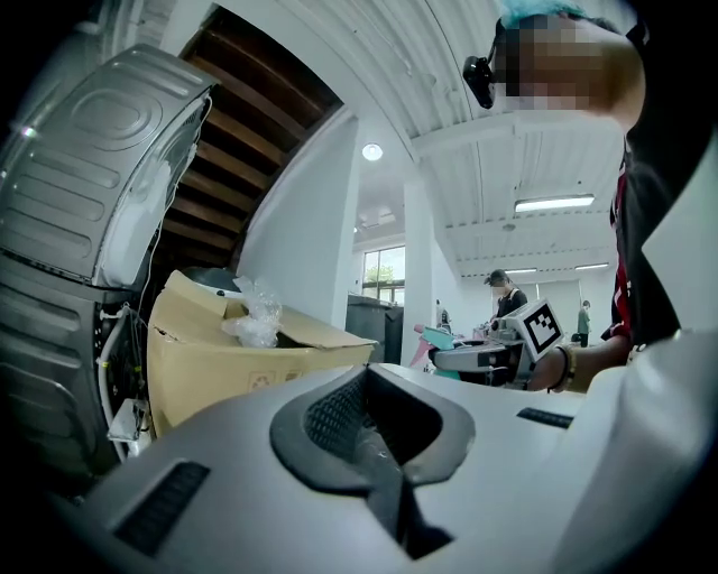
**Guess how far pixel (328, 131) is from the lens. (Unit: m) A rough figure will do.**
Roughly 1.30 meters from the viewpoint.

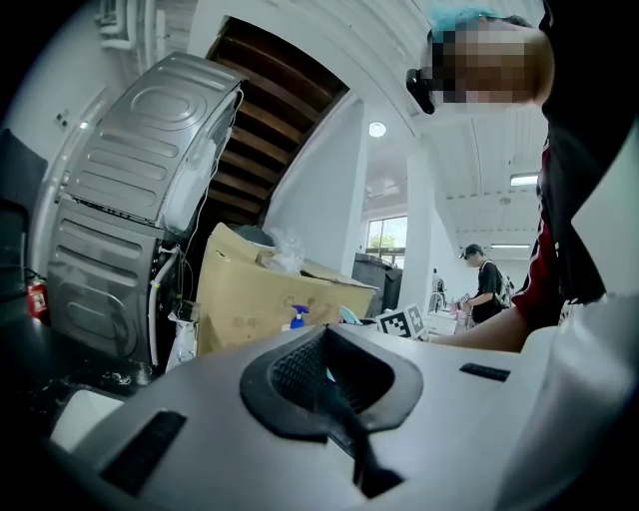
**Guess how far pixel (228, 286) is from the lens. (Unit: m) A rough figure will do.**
Roughly 0.29 meters from the viewpoint.

